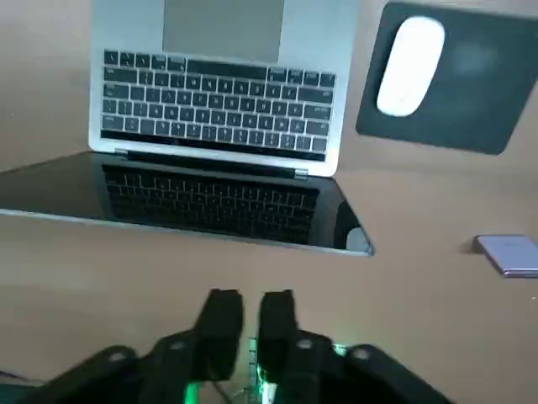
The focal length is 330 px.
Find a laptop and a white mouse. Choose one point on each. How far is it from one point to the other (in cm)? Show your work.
Laptop: pixel (219, 101), depth: about 39.1 cm
White mouse: pixel (409, 66), depth: about 39.9 cm
Gap in the image plane: about 23.7 cm
Depth gap = 39.9 - 39.1 = 0.8 cm
Distance = sqrt(gap in the image plane^2 + depth gap^2) = sqrt(23.7^2 + 0.8^2) = 23.7 cm
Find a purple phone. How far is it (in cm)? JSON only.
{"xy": [510, 255], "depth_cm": 47.6}
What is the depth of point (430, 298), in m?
0.578
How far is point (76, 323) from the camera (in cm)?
68.3
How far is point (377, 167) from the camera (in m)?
0.482
